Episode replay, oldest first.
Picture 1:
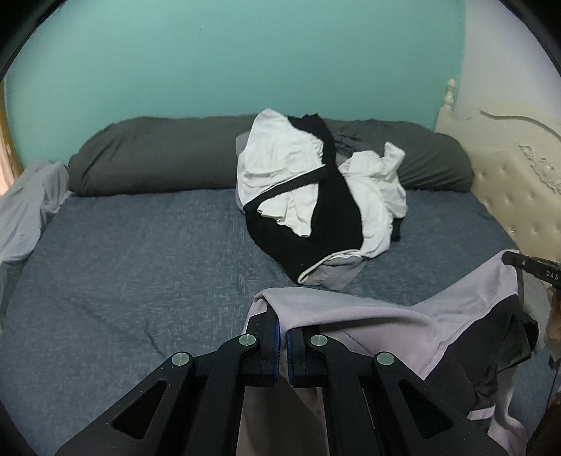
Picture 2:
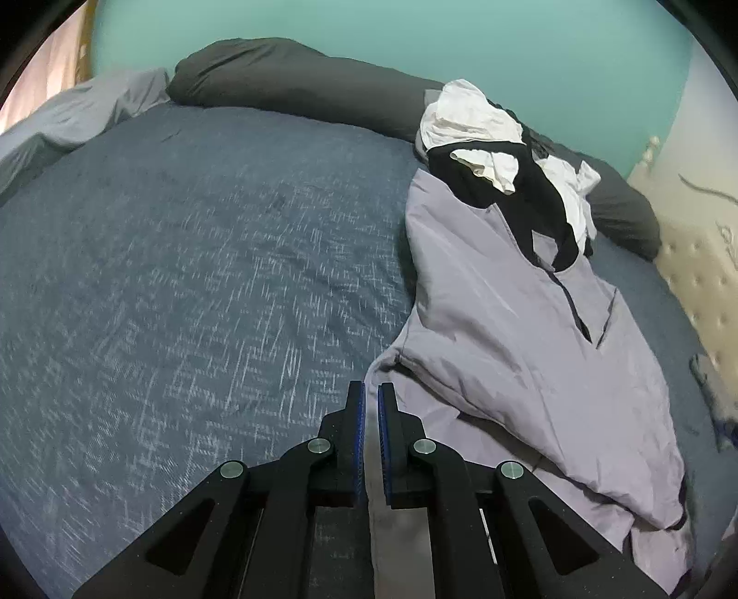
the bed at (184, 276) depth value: 187 millimetres
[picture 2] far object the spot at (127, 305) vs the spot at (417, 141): the spot at (417, 141)
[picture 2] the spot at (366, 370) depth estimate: 177 millimetres
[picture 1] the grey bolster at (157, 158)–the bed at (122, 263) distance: 331 millimetres
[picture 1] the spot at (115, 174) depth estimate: 516 millimetres
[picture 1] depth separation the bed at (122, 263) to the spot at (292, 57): 231 millimetres
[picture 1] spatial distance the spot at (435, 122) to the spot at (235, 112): 1104 millimetres
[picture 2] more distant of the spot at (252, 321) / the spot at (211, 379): the spot at (252, 321)
